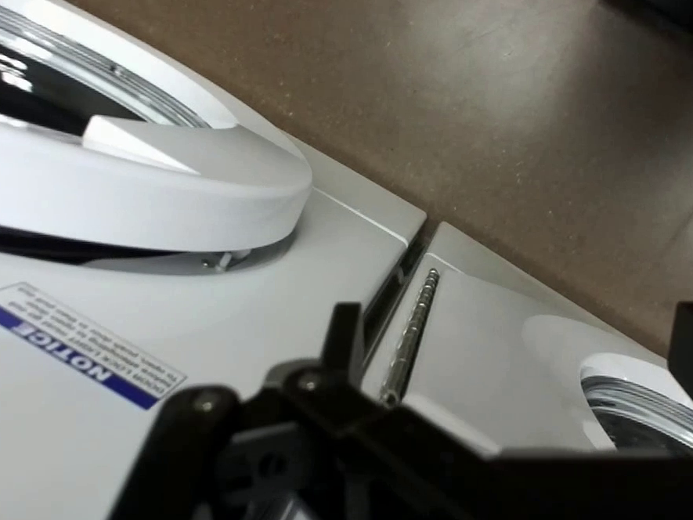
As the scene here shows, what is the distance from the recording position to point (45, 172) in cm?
26.8

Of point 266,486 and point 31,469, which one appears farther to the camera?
point 31,469

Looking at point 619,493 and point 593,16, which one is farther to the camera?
point 593,16

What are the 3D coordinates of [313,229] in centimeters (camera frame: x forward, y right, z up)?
(53.1, -2.9, 2.8)

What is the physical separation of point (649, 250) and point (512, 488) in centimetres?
89.6

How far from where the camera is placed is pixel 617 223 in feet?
2.807

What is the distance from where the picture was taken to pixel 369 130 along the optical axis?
3.035 ft

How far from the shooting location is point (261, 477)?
0.379 feet

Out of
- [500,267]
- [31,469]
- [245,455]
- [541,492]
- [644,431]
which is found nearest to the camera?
[541,492]

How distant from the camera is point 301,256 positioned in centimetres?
45.5

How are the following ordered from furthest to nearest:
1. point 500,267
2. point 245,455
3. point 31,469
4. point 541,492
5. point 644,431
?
1. point 500,267
2. point 644,431
3. point 31,469
4. point 245,455
5. point 541,492

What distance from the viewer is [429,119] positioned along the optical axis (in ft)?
2.951

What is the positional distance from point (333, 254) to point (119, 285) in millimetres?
229

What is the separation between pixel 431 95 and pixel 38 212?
0.720m

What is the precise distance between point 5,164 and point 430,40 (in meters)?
0.740

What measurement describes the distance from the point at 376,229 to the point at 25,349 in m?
0.450

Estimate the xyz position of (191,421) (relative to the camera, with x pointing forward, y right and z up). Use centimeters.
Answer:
(10.4, -2.7, -2.8)

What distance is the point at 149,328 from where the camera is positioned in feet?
0.880

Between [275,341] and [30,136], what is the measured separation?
0.145 m

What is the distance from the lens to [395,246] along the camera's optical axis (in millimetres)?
602

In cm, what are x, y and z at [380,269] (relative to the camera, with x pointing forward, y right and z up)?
(51.8, 3.2, -0.8)

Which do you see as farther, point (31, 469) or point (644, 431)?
point (644, 431)

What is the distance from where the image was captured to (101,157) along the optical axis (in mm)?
281
